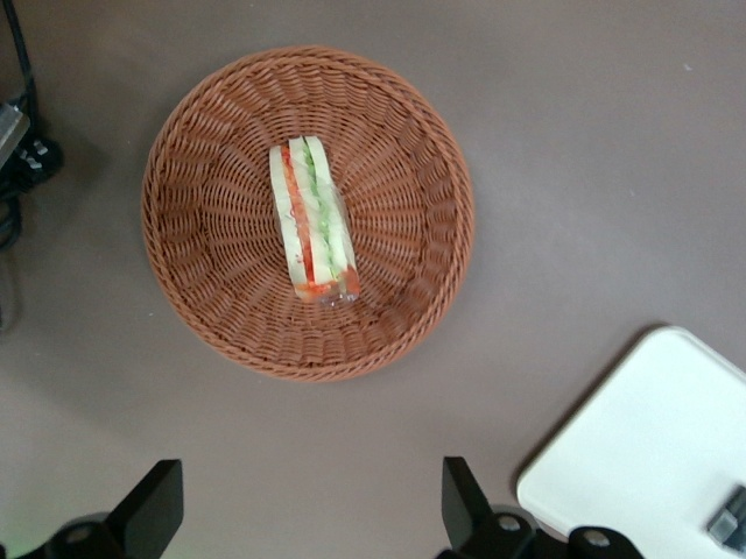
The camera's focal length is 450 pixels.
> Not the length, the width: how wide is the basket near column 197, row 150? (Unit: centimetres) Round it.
29
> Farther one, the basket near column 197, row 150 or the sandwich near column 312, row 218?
basket
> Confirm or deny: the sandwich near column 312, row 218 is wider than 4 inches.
No
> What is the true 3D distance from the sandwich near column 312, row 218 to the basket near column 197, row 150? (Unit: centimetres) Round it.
14
